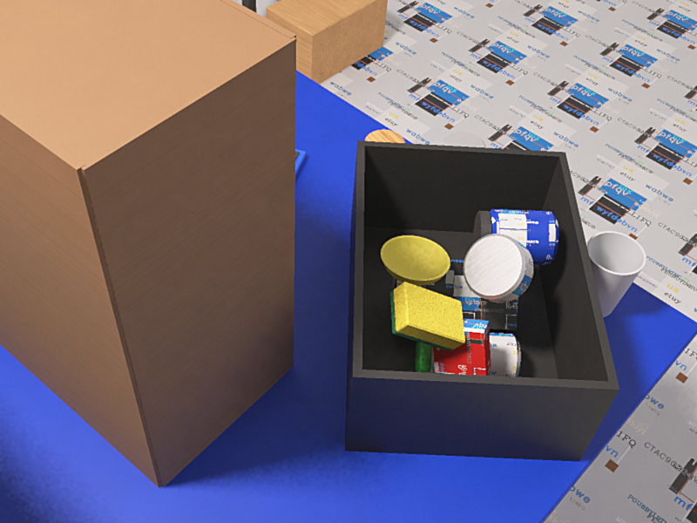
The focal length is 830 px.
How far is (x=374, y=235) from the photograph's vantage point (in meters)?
1.30

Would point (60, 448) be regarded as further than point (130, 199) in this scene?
Yes

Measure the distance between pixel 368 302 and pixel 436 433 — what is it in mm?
257

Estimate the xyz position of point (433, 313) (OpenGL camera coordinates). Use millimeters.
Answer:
(102, -62, -998)

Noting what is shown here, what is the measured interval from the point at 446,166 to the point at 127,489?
616 millimetres

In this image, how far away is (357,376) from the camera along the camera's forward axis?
3.035ft

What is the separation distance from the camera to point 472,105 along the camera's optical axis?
269.6 centimetres

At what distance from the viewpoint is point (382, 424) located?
1002mm

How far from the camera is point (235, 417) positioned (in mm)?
1068

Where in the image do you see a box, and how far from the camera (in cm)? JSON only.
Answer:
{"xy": [467, 352], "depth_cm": 102.8}

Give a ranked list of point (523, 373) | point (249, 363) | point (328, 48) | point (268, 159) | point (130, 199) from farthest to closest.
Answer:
point (328, 48) → point (523, 373) → point (249, 363) → point (268, 159) → point (130, 199)

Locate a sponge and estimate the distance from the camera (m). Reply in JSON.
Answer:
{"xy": [427, 316], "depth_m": 0.988}

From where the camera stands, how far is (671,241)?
92.27 inches

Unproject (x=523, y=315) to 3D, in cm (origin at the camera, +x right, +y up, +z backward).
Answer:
(25.4, -7.9, -120.8)

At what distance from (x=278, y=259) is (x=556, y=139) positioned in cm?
186.4

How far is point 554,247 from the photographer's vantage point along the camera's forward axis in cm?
109.2

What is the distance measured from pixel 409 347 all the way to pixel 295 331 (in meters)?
0.16

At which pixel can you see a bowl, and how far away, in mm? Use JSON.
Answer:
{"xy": [415, 260], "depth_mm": 1128}

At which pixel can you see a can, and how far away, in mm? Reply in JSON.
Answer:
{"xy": [498, 268], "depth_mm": 1044}

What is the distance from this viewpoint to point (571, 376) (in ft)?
3.53

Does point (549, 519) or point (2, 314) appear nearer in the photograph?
point (2, 314)
